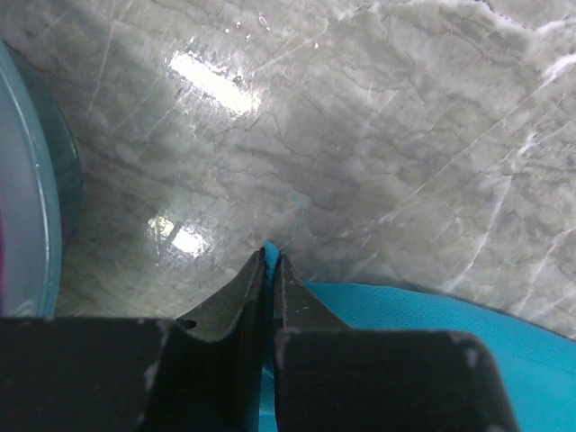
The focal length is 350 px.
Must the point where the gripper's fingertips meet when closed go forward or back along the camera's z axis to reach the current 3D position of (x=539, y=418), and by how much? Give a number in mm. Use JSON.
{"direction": "forward", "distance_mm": 23}

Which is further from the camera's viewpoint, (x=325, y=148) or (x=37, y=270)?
(x=325, y=148)

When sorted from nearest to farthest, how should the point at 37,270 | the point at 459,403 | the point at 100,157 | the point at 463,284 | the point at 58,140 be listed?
the point at 459,403 → the point at 37,270 → the point at 58,140 → the point at 100,157 → the point at 463,284

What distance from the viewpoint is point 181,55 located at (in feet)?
0.437

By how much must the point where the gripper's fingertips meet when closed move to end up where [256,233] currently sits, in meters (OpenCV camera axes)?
(-0.007, -0.011, 0.001)

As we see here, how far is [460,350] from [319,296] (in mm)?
124

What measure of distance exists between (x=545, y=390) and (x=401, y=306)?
89 millimetres

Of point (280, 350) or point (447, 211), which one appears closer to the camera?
point (280, 350)

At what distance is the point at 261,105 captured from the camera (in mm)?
139

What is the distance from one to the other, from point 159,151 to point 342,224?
81 millimetres

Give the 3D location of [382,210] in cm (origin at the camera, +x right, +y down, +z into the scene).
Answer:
(4.1, -0.3, 15.1)

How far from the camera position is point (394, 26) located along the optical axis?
134mm

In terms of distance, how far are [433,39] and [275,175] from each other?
81 millimetres

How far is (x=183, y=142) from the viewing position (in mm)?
141

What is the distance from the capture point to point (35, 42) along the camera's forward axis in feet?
0.426

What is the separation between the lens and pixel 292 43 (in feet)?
0.440

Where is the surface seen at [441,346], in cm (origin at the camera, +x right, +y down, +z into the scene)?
(1.4, 1.2, 3.2)

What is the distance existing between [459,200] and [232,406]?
128 millimetres

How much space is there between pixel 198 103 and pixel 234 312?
89 millimetres

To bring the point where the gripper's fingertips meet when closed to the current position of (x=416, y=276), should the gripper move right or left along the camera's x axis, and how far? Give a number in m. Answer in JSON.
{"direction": "right", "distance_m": 0.064}

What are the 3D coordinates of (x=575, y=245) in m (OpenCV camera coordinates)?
(0.132, 0.012, 0.159)

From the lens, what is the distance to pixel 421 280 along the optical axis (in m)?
0.159

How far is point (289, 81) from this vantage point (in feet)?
0.450

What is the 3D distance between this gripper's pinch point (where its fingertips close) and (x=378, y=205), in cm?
5.1

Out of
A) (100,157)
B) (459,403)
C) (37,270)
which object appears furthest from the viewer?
(100,157)

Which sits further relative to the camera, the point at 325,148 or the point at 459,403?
the point at 325,148

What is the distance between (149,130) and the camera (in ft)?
0.456
